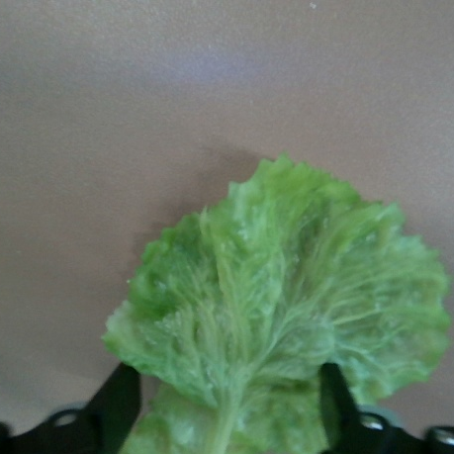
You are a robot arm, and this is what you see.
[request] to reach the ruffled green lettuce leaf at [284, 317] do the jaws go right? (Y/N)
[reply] Y
